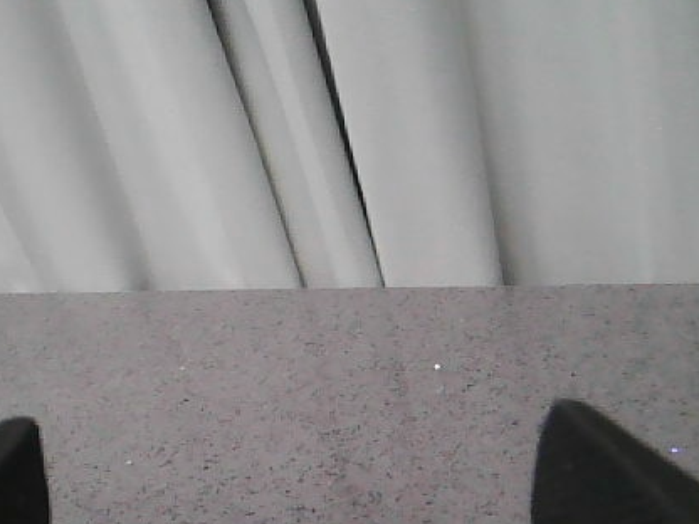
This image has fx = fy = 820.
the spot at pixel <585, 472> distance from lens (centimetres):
10.1
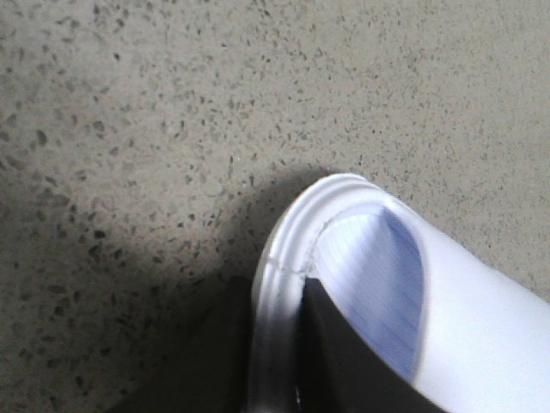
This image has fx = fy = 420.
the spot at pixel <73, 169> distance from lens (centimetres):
10.1
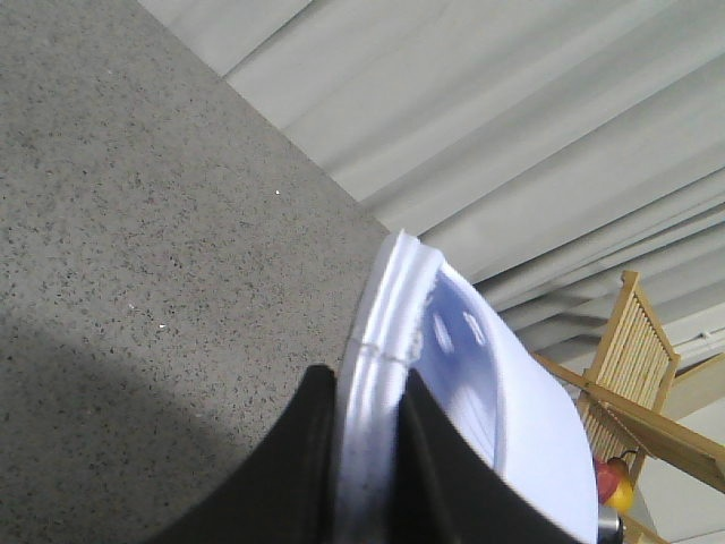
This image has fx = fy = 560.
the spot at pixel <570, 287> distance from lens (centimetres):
107.8
